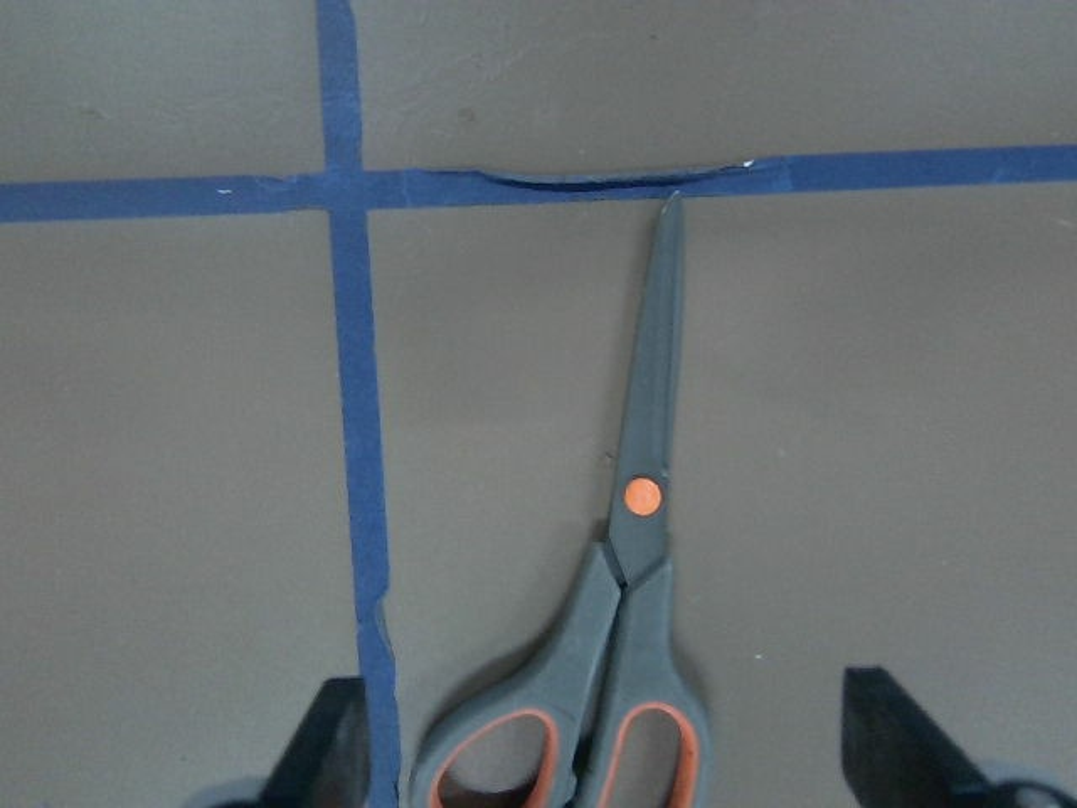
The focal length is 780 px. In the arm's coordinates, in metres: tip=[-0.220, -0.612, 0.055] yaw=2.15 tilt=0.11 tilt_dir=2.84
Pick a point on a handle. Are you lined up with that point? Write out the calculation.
Handle: pixel (645, 682)
Going straight down, the gripper lands at: (572, 614)
Gap right in the image ≈ 0.020 m
Gap up in the image ≈ -0.019 m
Image right, in the arm's axes = (cos(yaw), sin(yaw)) = (cos(2.15), sin(2.15)) = (-0.547, 0.837)
Image up, in the arm's axes = (-sin(yaw), cos(yaw)) = (-0.837, -0.547)
Move = gap right × image right + gap up × image up = 0.020 × (-0.547, 0.837) + (-0.019) × (-0.837, -0.547) = (0.005, 0.027) m
New position = tip + move = (-0.220, -0.612) + (0.005, 0.027) = (-0.215, -0.585) m
Length of the move = √(0.005² + 0.027²) = 0.027 m
Lined up (within 0.02 m)? 0.027 ≥ 0.02, so no
